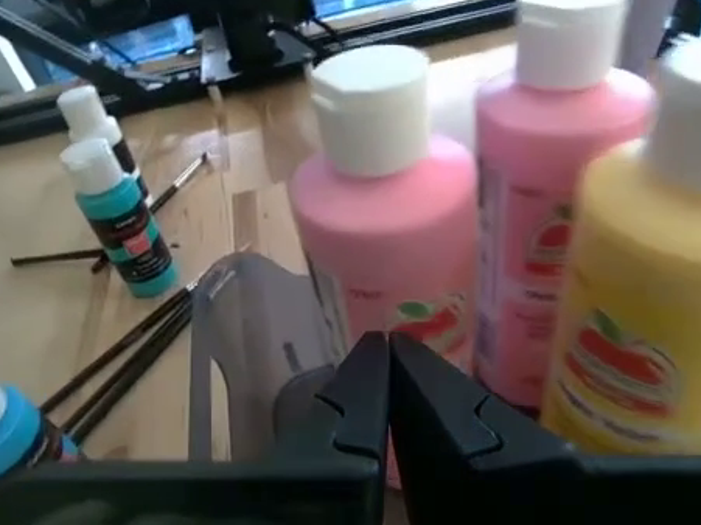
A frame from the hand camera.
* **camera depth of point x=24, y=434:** 6.8 inches.
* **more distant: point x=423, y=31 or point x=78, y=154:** Point x=423, y=31.
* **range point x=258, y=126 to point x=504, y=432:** 18.4 inches.
